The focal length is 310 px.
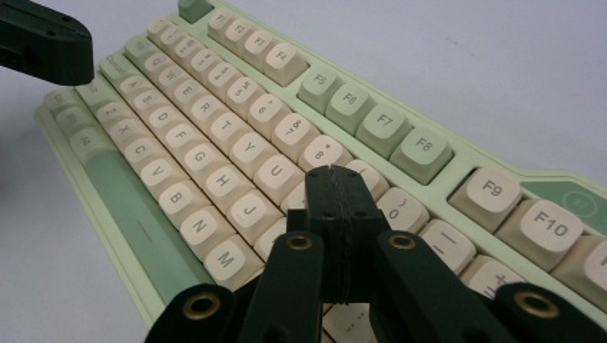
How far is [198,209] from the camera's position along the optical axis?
0.131 m

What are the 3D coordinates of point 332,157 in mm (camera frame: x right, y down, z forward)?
(12, -5, 128)

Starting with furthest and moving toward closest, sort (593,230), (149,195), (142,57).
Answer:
(142,57) > (149,195) > (593,230)

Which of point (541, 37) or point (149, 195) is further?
point (541, 37)

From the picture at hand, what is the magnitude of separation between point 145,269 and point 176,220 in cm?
2.2

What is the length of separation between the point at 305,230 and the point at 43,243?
0.166 metres

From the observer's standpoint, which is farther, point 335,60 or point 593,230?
point 335,60

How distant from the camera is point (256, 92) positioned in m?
0.154

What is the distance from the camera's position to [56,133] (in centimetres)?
17.8

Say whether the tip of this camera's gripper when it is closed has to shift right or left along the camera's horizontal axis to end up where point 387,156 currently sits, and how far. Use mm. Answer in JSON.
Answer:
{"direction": "right", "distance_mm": 26}

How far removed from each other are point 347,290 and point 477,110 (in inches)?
5.61

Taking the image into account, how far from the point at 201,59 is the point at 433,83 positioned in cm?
13.6

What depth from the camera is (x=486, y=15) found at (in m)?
0.212

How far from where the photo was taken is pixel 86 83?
5.22 inches

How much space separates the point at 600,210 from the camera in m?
0.105

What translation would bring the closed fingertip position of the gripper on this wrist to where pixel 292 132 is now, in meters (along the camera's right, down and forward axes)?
(-0.013, -0.024, 0.025)

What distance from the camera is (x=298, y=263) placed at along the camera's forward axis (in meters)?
0.062

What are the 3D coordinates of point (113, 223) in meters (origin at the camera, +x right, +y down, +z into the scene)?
(-0.085, 0.024, 0.139)

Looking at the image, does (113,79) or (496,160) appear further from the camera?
(113,79)

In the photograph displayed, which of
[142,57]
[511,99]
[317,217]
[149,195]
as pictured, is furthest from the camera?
[142,57]

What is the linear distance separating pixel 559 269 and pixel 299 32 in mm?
209

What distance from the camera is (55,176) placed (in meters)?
0.191

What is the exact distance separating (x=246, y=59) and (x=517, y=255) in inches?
6.11

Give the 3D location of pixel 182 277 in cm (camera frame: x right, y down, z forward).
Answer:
(-4.6, 4.0, 11.7)

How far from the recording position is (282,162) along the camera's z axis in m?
0.134

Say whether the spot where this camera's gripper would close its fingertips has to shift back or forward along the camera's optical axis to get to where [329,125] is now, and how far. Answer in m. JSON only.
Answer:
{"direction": "forward", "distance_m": 0.031}

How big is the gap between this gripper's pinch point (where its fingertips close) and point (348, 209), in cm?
3.5
